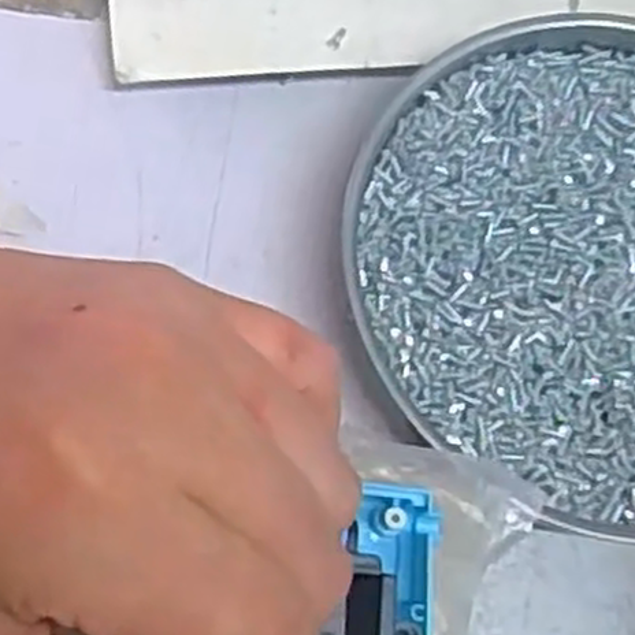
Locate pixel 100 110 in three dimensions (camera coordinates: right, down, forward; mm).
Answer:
(-62, -59, 295)

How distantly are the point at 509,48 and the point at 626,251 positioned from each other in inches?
2.46

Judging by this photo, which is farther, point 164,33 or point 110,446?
point 164,33

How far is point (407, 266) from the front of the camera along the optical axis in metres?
0.275

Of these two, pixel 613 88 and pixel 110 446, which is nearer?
pixel 110 446

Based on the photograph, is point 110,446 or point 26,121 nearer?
point 110,446

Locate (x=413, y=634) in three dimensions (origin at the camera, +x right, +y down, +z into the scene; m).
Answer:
(0.020, 0.069, 0.230)

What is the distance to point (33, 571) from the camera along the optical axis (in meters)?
0.146

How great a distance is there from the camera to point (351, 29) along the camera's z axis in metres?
0.300

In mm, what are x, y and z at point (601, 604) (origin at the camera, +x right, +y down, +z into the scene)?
(70, 72, 271)

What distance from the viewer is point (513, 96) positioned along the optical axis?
28.7cm

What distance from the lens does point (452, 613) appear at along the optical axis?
0.768 ft

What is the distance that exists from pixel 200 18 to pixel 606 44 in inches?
4.37

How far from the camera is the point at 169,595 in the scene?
152 mm

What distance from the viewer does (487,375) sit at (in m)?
0.267

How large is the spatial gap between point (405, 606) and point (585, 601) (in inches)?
2.46

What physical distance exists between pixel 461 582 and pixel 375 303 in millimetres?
72

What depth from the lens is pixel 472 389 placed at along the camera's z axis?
266 millimetres

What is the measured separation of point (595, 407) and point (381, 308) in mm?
58

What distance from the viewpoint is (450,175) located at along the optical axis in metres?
0.280

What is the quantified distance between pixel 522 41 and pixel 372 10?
0.042 m
